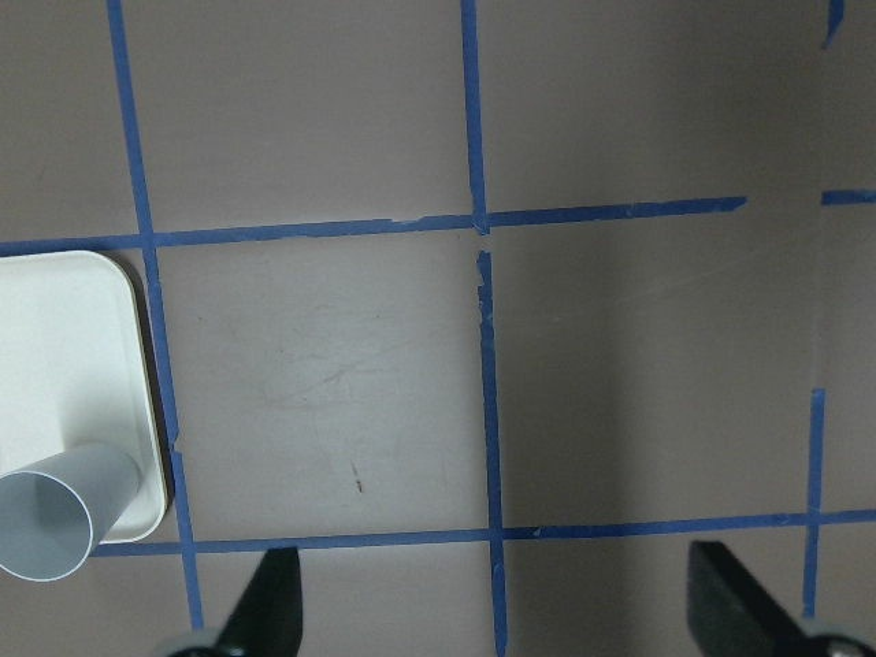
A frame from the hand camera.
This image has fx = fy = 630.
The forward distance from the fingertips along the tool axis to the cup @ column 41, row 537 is 26.5 centimetres.
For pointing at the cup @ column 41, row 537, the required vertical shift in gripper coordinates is down.
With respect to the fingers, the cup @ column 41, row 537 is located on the left.
